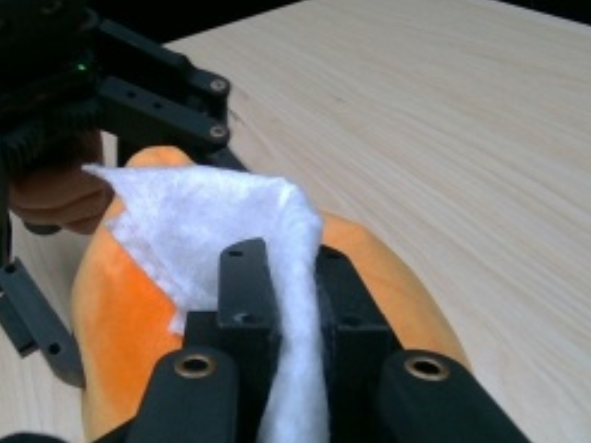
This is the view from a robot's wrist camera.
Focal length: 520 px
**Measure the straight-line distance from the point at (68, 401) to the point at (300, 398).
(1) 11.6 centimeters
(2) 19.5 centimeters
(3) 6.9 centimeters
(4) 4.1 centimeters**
2

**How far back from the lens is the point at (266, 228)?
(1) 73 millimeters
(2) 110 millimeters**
2

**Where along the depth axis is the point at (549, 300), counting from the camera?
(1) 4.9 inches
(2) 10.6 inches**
2

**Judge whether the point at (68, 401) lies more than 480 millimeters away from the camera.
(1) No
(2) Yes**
1

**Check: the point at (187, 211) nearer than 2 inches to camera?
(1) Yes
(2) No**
2

